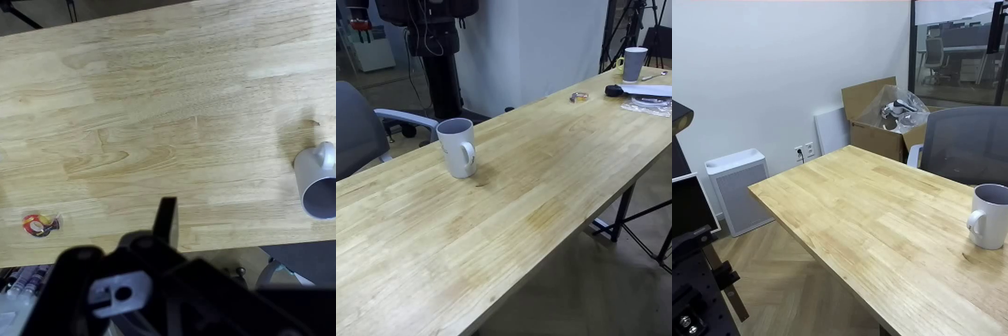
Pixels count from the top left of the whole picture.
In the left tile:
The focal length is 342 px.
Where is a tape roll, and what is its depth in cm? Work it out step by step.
Position in the image: (38, 225)
Opposite edges: (22, 225), (59, 225)
Size in pixels = 59 - 22 = 37 px
Physical size ≈ 8.1 cm
Distance from the camera = focal length · physical size / size in pixels = 342 · 8.1 / 37 = 74.9 cm
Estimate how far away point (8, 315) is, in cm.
158.3
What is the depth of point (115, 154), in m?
0.688
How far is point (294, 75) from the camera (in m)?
0.591
